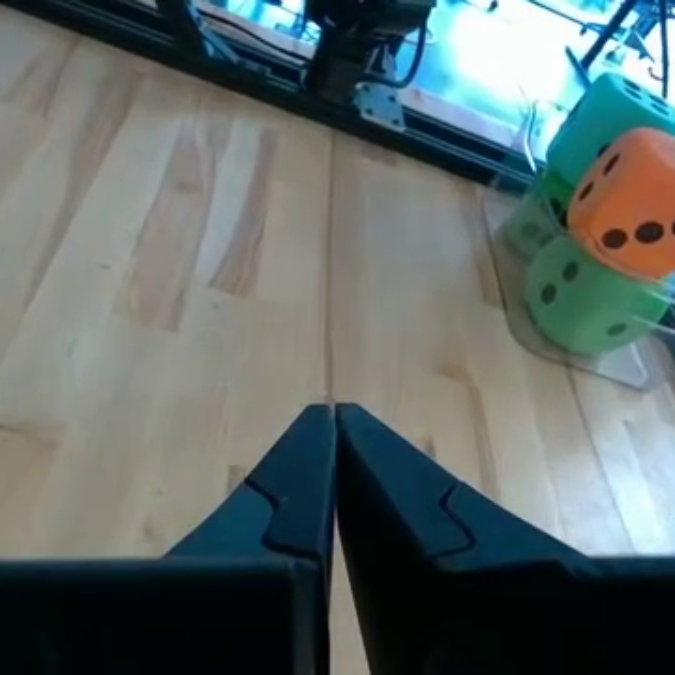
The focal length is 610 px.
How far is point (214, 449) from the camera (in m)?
0.336
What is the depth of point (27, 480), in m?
0.289
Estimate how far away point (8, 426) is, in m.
0.302
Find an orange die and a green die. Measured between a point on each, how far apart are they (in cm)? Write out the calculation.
Orange die: pixel (651, 207), depth ~ 42.2 cm
Green die: pixel (597, 308), depth ~ 47.7 cm
Difference in the image plane ~ 6.9 cm
Depth difference = 47.7 - 42.2 = 5.5 cm
Total distance = sqrt(difference in the image plane**2 + depth difference**2) = sqrt(6.9**2 + 5.5**2) = 8.8 cm
